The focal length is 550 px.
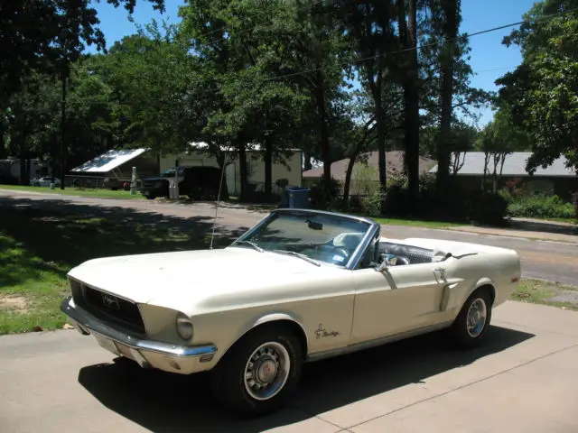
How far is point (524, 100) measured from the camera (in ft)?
77.7

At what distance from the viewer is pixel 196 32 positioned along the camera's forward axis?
32.6m

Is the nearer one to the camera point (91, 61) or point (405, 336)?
point (405, 336)

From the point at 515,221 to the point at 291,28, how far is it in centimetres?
1464

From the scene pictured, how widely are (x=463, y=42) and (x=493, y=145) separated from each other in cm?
2153

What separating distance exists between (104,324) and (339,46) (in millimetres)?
24966

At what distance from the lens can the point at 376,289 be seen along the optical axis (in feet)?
15.4

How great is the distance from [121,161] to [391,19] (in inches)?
1323

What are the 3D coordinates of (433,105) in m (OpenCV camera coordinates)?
(7.22, -5.56, 27.52)

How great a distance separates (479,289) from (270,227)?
7.73 feet

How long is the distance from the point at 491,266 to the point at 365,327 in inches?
84.1

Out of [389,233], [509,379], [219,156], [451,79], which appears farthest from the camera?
[219,156]

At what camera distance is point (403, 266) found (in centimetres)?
509

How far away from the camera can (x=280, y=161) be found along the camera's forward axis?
114 ft

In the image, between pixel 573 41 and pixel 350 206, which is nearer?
pixel 573 41

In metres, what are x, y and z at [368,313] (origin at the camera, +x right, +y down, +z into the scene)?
(0.66, 0.82, 4.64)

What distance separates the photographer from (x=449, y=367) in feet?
17.5

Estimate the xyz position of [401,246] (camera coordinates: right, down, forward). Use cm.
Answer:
(125, 34, 614)

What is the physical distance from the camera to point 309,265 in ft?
15.3

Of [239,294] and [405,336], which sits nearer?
[239,294]

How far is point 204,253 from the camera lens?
5.33 meters

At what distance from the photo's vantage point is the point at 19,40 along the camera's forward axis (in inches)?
545

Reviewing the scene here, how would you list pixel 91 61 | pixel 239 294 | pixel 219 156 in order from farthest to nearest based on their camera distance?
pixel 91 61 → pixel 219 156 → pixel 239 294
